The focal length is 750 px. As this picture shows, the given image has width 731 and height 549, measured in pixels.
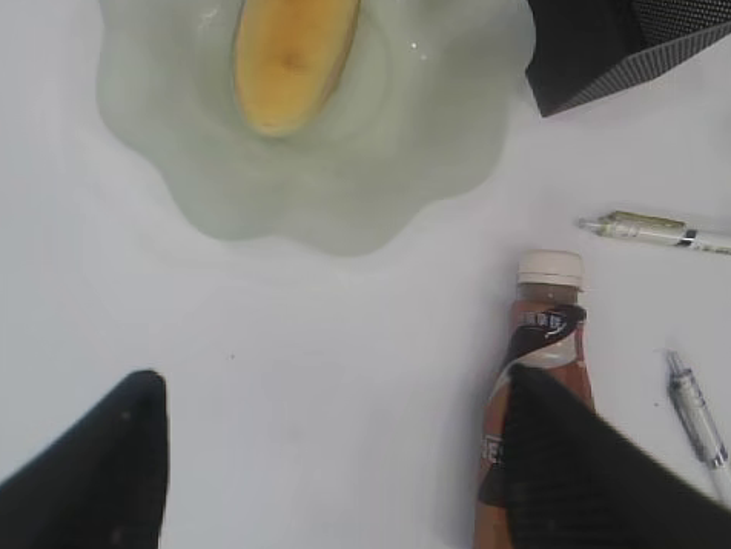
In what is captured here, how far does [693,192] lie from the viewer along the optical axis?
440 millimetres

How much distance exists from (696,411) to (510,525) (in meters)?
0.345

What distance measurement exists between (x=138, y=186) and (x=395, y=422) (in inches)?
7.47

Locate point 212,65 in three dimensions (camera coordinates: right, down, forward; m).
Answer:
(-0.085, -0.116, 0.408)

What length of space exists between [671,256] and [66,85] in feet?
1.149

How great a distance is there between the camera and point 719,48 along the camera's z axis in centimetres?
44.6

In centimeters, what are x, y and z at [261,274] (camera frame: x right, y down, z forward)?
(-5.7, 0.0, 41.2)

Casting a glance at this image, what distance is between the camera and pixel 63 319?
400 mm

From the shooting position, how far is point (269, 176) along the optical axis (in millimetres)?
406

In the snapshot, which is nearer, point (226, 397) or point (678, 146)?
point (226, 397)

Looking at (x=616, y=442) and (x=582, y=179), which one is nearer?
(x=616, y=442)

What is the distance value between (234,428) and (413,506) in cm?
10.4

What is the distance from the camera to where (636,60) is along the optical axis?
34.9 cm

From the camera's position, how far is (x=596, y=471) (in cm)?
9.0

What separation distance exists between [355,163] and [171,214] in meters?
0.105

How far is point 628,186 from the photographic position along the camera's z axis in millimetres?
437

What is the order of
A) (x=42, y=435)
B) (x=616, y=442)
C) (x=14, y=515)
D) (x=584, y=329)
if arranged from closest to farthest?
(x=14, y=515)
(x=616, y=442)
(x=42, y=435)
(x=584, y=329)

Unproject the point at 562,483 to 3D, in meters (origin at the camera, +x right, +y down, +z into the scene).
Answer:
(0.024, 0.026, 0.098)

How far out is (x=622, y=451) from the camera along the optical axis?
9.6 centimetres

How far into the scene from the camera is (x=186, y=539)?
1.320 feet

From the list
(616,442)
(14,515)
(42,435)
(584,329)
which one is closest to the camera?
(14,515)

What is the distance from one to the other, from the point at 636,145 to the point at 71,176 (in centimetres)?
31.7

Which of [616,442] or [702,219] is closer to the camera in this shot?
[616,442]
